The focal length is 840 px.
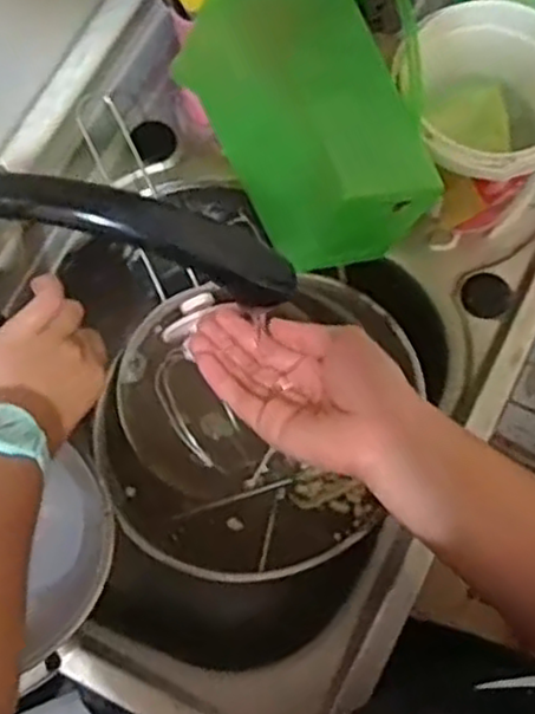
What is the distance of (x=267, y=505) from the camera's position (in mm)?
549

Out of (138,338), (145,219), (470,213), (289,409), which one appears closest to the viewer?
(145,219)

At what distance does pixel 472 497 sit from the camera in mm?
398

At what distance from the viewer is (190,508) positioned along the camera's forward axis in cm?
55.1

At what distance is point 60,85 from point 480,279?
1.129 ft

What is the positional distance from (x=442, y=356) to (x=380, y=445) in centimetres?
25.3

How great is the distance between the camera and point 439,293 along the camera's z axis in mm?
661

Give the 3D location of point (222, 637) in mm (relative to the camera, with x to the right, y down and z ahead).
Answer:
(-37, 229, 675)

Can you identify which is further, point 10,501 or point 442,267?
point 442,267

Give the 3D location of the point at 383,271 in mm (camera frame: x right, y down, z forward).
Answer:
(91, -66, 664)

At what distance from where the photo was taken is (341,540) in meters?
0.54

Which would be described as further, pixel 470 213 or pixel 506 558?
pixel 470 213

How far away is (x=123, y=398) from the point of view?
572 mm

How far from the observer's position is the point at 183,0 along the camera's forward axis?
0.58 metres

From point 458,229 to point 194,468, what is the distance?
0.941 feet

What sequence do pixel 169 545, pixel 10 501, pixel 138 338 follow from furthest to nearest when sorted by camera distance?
pixel 138 338, pixel 169 545, pixel 10 501

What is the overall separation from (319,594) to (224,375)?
291 millimetres

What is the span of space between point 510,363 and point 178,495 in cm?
26.6

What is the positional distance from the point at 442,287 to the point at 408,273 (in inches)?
1.14

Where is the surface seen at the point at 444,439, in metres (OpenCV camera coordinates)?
(0.087, 0.041, 0.411)

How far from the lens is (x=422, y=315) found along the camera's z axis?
660 millimetres

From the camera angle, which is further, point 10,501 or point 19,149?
point 19,149

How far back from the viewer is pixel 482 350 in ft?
2.09
